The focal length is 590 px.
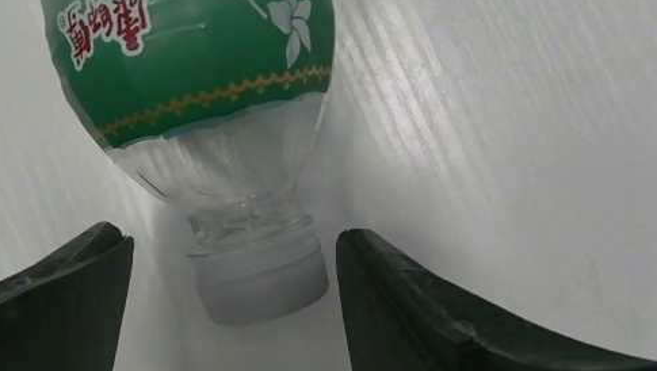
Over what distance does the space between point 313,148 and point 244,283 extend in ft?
0.184

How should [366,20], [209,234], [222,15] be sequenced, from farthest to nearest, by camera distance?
[366,20]
[209,234]
[222,15]

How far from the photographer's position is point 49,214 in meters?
0.169

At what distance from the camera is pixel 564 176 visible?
0.551 ft

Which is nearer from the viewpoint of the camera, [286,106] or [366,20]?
[286,106]

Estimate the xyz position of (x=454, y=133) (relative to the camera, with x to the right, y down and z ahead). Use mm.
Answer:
(34, -14, 167)

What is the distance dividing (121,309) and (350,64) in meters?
0.089

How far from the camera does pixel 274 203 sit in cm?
12.8

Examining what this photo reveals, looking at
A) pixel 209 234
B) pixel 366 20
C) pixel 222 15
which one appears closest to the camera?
pixel 222 15

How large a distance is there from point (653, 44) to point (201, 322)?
0.145 metres

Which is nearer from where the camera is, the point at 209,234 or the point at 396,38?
the point at 209,234

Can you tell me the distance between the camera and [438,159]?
16.7cm

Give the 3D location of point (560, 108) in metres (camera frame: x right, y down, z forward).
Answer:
(0.061, -0.021, 0.166)

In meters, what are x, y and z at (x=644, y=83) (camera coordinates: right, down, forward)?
(0.082, -0.027, 0.166)

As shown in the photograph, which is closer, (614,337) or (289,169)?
(289,169)

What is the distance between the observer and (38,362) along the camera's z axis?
81mm

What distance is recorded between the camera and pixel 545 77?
0.166 m

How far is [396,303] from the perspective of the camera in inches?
3.80

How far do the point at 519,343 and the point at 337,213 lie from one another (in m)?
0.093

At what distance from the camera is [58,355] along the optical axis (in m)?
0.090

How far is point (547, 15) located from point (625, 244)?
65 millimetres

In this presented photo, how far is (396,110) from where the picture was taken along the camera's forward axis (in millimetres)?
166
